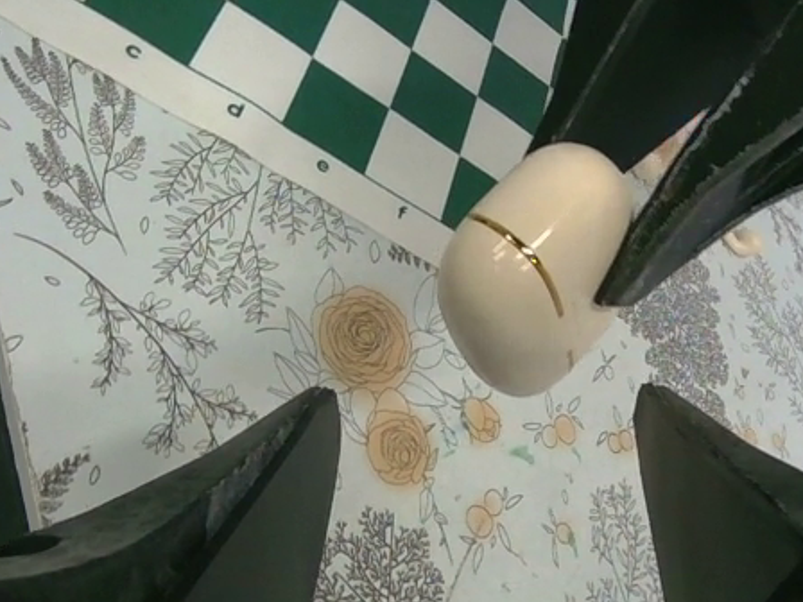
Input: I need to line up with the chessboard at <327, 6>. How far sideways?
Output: Best guess: 6.7 cm to the left.
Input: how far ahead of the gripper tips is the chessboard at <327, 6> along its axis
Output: Approx. 22.1 cm.
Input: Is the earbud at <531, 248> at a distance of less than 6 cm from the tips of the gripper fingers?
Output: yes
